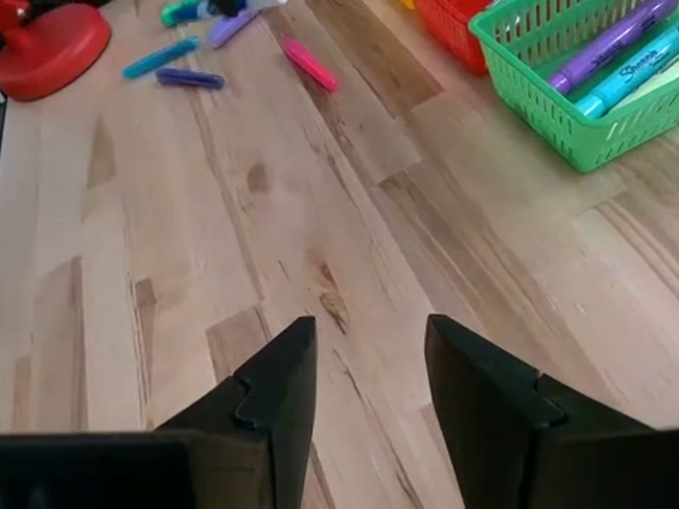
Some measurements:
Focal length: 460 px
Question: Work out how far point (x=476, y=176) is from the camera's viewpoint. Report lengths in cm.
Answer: 28.9

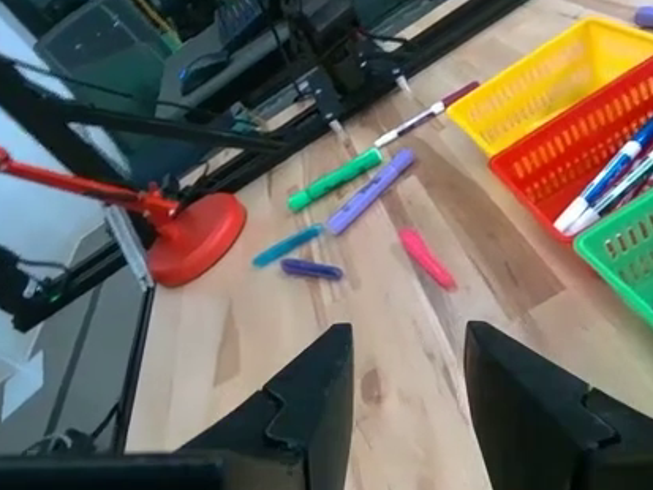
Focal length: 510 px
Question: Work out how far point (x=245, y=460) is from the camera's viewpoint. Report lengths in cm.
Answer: 3.9

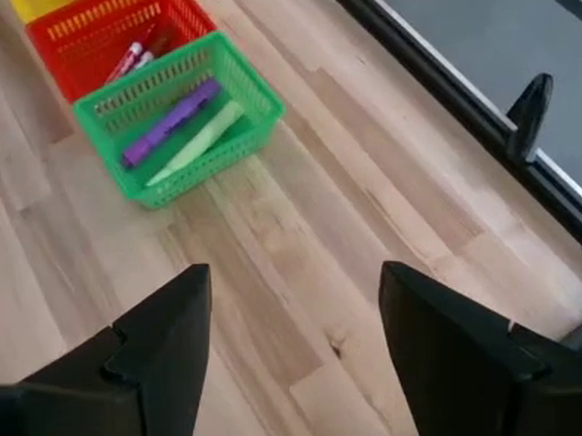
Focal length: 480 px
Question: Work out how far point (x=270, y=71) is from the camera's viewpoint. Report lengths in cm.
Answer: 49.0

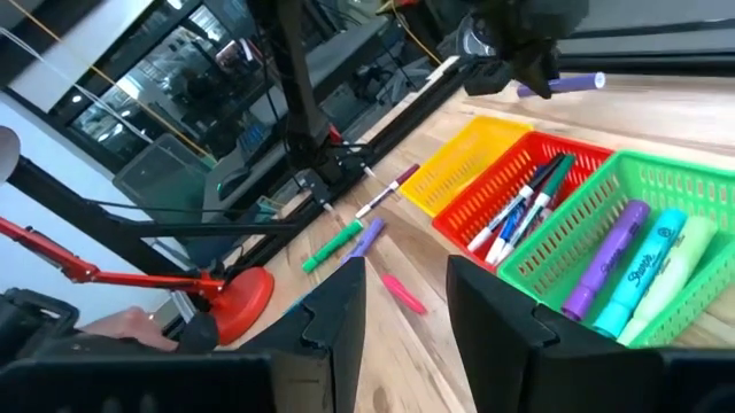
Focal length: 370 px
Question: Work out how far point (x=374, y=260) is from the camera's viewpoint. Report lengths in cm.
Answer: 52.8

